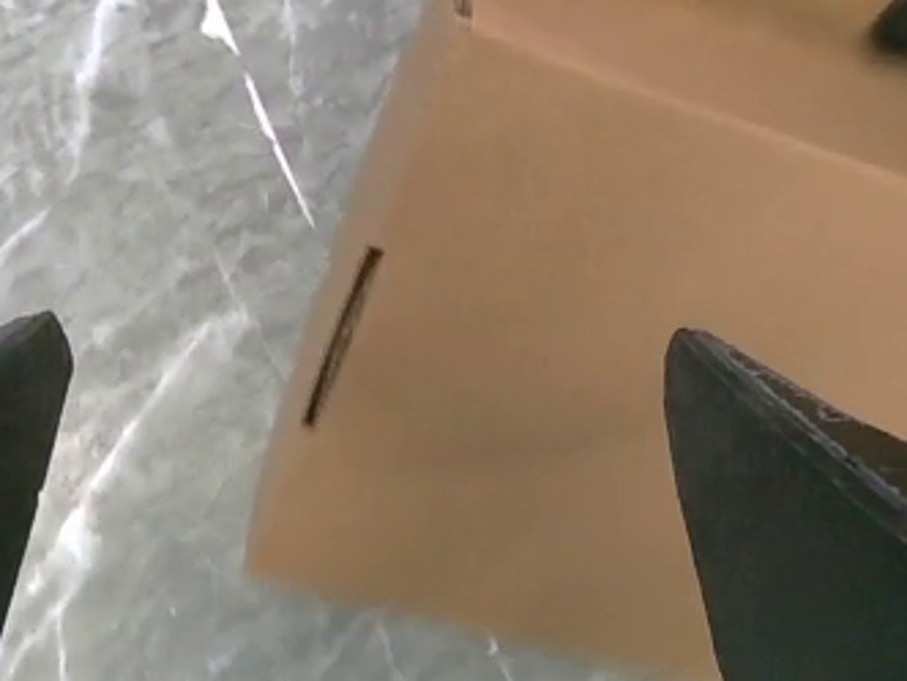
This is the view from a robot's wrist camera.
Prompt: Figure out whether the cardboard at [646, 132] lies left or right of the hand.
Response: right

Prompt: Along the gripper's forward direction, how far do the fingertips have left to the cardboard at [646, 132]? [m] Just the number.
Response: 0.081

